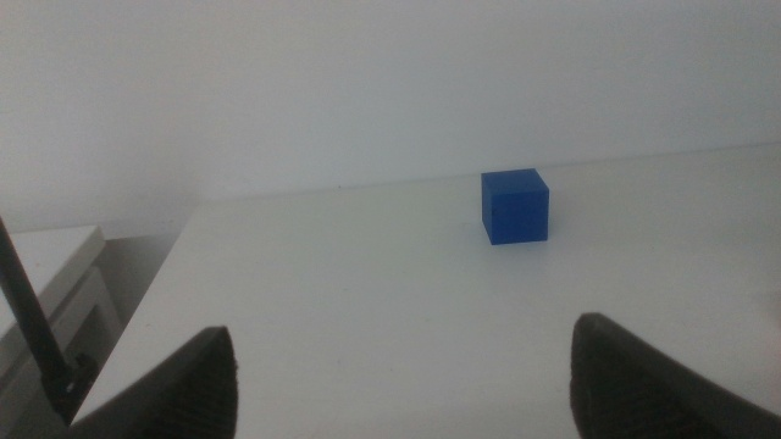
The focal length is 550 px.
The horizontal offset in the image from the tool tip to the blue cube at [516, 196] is 10.5 cm right.
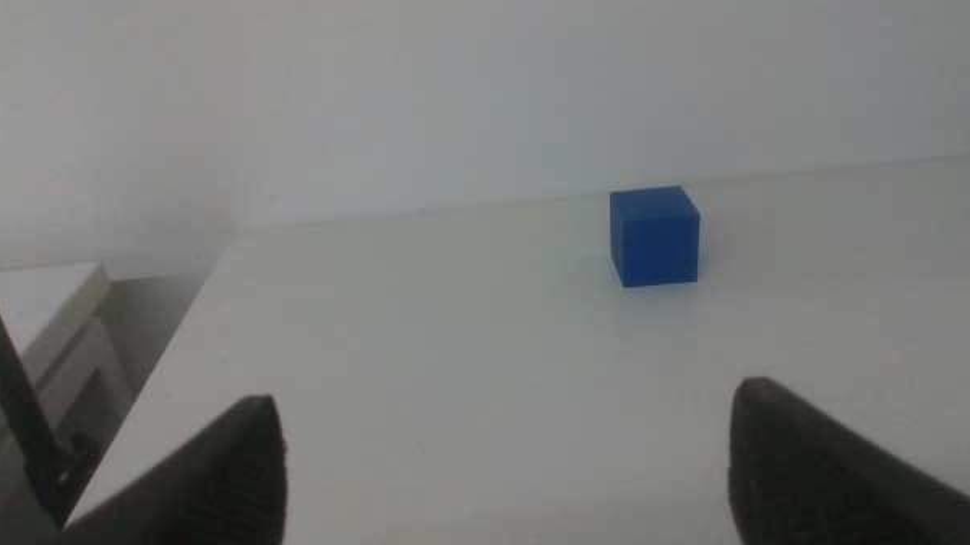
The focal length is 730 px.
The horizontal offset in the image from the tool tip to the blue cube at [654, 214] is 10.4 cm right.
